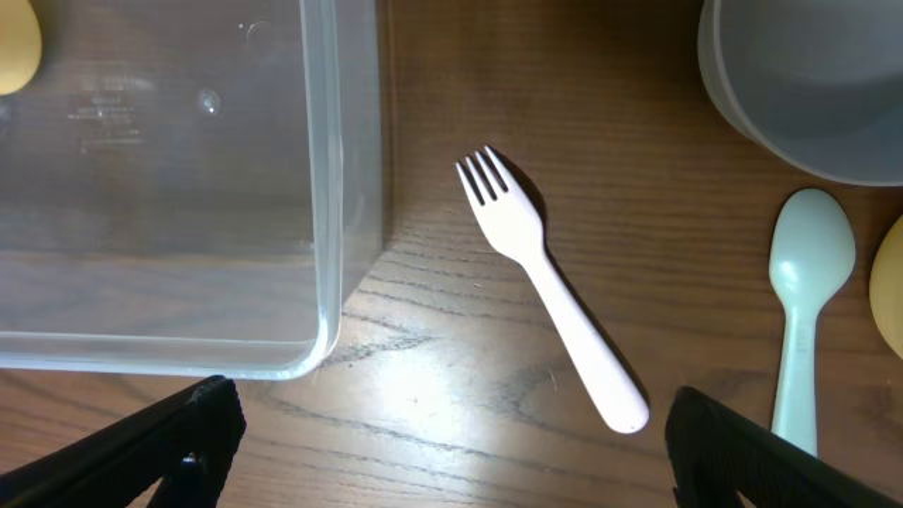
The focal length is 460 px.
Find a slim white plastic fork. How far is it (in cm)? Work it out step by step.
Position in the image: (505, 213)
Endpoints: (478, 167), (630, 433)
Size in pixels = sqrt((630 - 478)^2 + (433 - 167)^2) = 306 px
Actual size ≈ 15.3 cm
Distance from the camera = focal length * actual size / size in pixels = 460 * 15.3 / 306 = 23.0 cm
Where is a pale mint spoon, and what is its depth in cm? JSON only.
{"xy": [813, 246], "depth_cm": 19.7}
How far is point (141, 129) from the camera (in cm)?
23.1
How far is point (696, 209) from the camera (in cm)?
20.7
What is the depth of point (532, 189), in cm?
21.5
